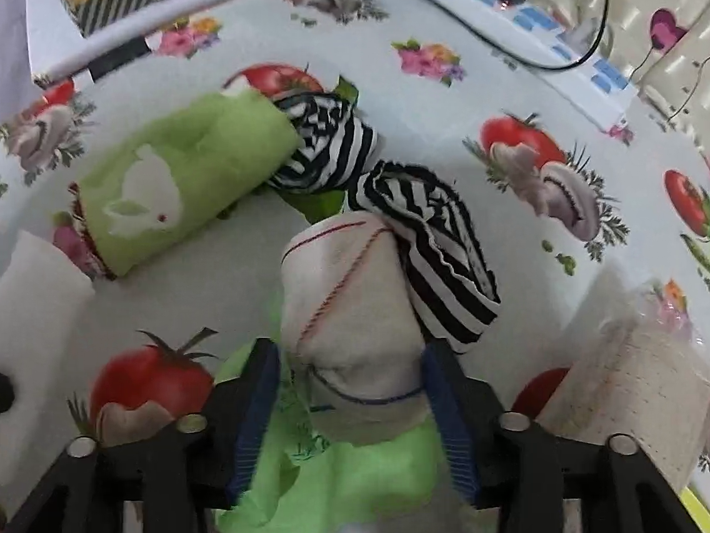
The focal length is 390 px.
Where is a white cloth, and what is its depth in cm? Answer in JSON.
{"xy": [352, 339], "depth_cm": 11.0}
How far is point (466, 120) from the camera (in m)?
0.228
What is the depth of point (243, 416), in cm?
7.9
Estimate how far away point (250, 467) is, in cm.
7.3
